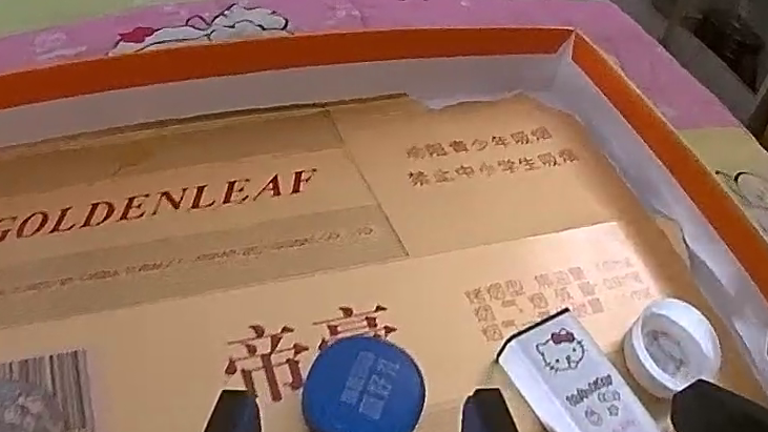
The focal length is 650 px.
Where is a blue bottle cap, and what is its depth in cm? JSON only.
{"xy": [364, 390], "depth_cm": 15.0}
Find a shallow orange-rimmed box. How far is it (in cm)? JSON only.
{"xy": [562, 67], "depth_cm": 26.9}
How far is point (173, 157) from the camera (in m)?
0.22
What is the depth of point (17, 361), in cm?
15.2
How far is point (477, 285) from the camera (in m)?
0.19
